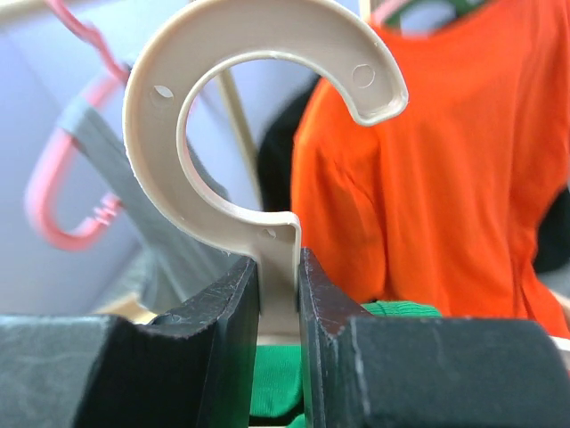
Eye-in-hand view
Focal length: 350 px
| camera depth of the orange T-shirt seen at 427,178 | 15.0 inches. |
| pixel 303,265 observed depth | 4.7 inches. |
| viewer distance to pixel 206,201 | 4.2 inches. |
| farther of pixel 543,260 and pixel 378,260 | Pixel 543,260. |
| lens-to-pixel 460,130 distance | 14.7 inches. |
